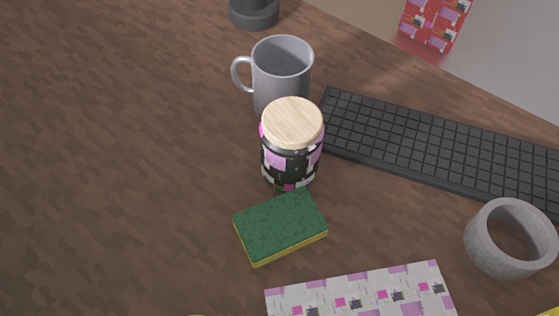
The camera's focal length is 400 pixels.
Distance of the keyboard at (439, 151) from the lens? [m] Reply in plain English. Close to 0.608 meters.
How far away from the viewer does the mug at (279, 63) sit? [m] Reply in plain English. 0.648 meters, roughly.
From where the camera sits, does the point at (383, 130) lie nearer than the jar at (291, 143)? no
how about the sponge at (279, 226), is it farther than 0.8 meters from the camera no
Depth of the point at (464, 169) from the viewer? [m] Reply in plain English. About 0.588 meters from the camera.
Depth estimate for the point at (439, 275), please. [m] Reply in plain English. It's 0.507 meters away.
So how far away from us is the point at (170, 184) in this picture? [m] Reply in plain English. Maybe 0.587 meters.
